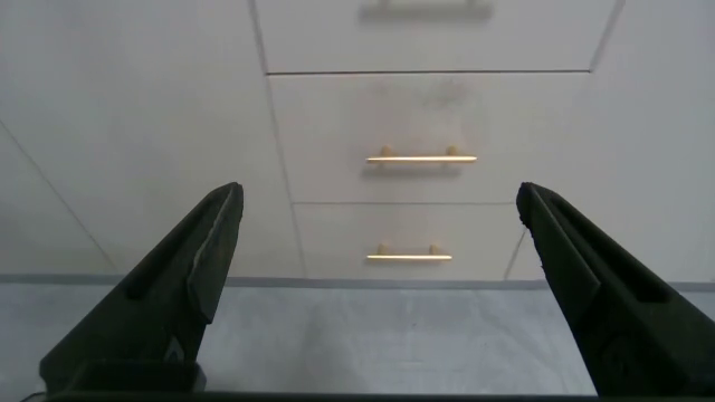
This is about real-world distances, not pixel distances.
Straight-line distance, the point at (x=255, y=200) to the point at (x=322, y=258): 18.9 cm.
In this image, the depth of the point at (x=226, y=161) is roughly 57.2 cm.
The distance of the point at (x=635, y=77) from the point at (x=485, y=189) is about 24.4 cm.
